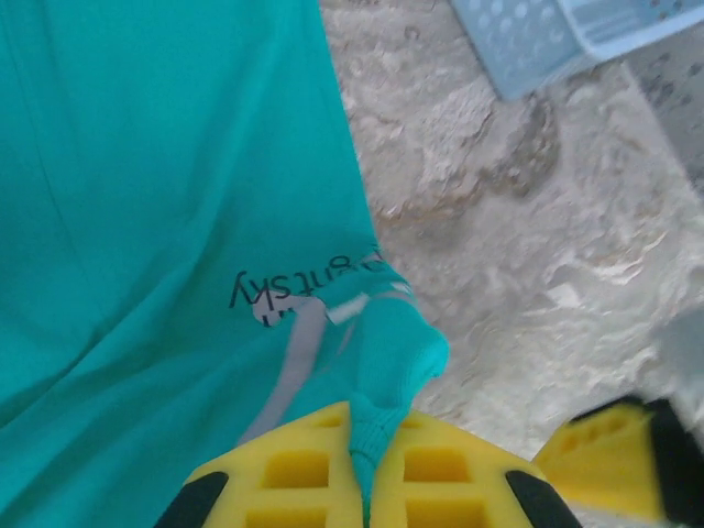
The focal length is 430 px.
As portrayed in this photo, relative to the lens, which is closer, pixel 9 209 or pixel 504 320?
pixel 9 209

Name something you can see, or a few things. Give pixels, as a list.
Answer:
- ribbed teal hem (386, 374)

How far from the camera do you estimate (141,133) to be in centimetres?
22.8

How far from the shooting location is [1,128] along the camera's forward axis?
0.668 feet

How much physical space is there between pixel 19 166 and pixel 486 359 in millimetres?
291

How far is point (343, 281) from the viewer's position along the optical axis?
0.239 meters

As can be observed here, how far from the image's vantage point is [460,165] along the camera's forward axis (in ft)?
1.047

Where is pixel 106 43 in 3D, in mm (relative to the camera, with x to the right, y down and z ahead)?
(-132, -117, 225)

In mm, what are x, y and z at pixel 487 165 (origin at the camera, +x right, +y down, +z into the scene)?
(100, -76, 330)

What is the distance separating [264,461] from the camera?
0.218 ft

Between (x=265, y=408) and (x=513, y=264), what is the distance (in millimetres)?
211

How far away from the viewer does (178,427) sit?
198 millimetres

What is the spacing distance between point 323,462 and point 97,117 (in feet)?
0.742

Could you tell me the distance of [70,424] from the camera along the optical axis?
18.8 centimetres

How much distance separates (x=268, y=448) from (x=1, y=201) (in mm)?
209

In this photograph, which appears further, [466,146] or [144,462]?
[466,146]

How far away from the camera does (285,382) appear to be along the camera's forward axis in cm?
21.0

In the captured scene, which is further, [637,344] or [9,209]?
[637,344]
